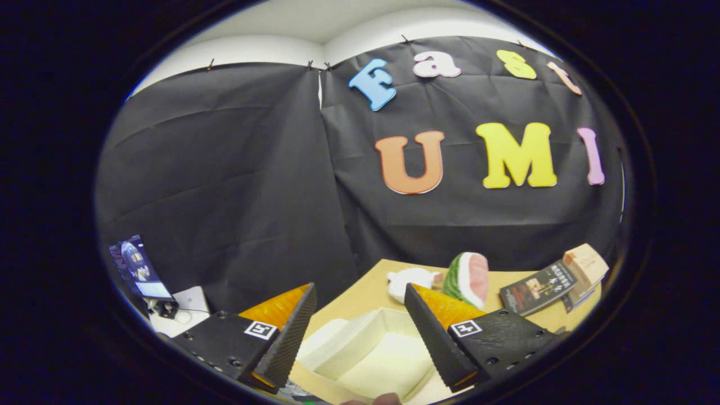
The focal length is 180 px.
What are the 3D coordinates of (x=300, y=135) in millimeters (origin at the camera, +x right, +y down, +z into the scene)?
(-346, -425, 855)

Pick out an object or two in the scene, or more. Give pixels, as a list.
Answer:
- storage box [370,351]

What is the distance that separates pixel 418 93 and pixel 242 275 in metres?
1.304

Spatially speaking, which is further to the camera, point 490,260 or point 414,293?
point 490,260

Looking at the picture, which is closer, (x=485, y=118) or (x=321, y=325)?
(x=321, y=325)

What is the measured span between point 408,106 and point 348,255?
0.974m

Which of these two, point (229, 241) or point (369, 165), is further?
point (369, 165)

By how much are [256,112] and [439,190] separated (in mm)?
985

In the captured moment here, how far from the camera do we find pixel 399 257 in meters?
0.917

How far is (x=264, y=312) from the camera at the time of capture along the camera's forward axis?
0.081 meters

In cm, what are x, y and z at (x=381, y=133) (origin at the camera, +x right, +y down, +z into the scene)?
(7.9, -41.5, 83.8)

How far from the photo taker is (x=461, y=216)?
2.286ft

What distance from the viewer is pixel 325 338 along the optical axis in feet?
1.268

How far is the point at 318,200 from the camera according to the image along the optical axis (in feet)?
3.025

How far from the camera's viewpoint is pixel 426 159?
2.463 feet

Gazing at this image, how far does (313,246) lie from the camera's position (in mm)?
892

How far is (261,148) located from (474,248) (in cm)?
111.2

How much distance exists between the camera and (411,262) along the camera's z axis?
0.876 meters
